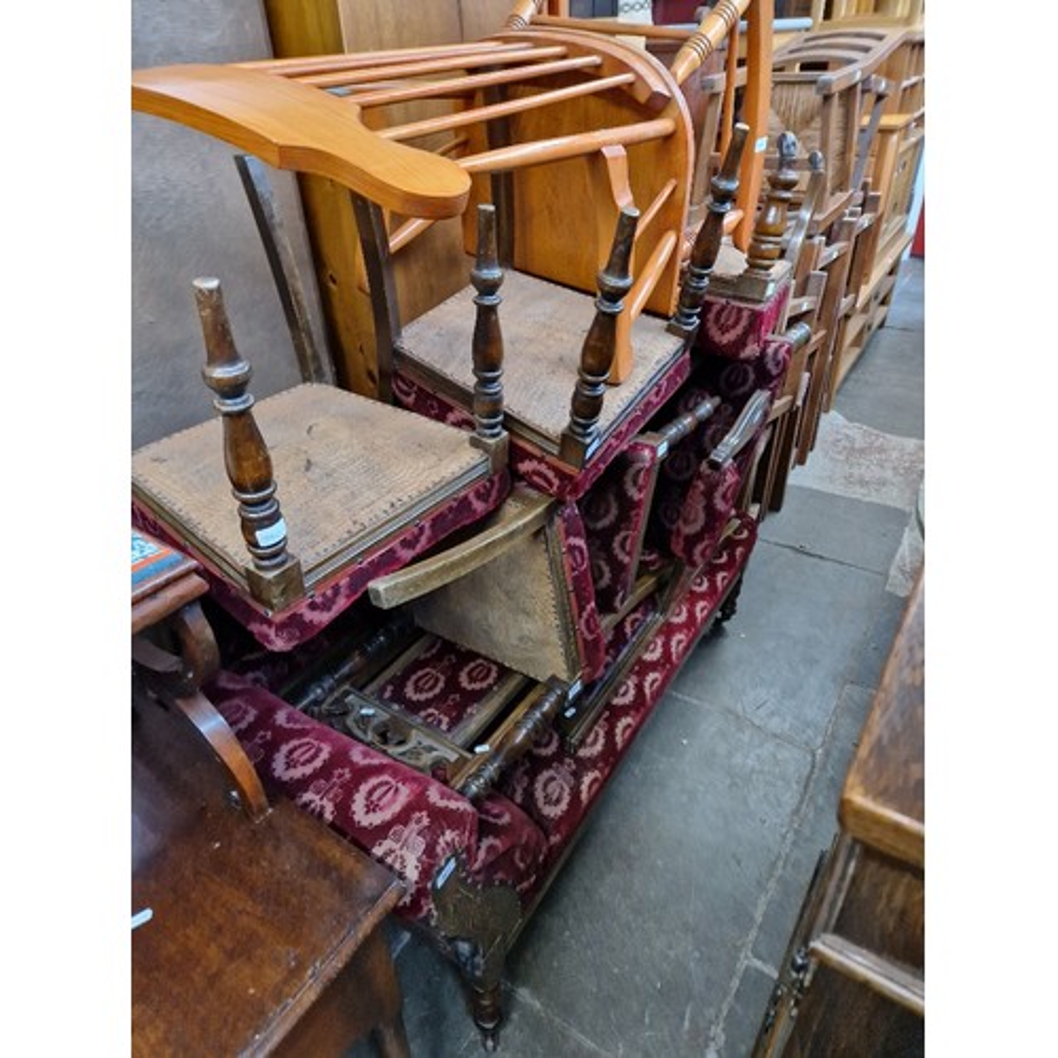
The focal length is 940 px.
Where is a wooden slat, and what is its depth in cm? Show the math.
Location: (301, 136)
Edge pixels: (136, 73), (466, 199)
Size in the image = √((466 − 136)² + (199 − 73)²) = 353 px
Real size ≈ 35.7 cm
Depth = focal length × real size / size in the image = 940 × 35.7 / 353 = 95.1 cm
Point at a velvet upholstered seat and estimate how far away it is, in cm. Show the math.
Location: (322, 500)
Edge pixels: (140, 521), (504, 475)
Size in the image = √((504 − 140)² + (521 − 475)²) = 367 px
Real size ≈ 48.6 cm
Depth = focal length × real size / size in the image = 940 × 48.6 / 367 = 124.5 cm
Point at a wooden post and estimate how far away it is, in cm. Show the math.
Location: (248, 458)
Edge pixels: (206, 280), (282, 606)
Size in the image = √((282 − 206)² + (606 − 280)²) = 335 px
Real size ≈ 35.4 cm
Depth = focal length × real size / size in the image = 940 × 35.4 / 335 = 99.3 cm
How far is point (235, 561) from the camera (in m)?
1.11
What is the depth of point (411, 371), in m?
1.51
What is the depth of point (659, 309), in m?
1.72
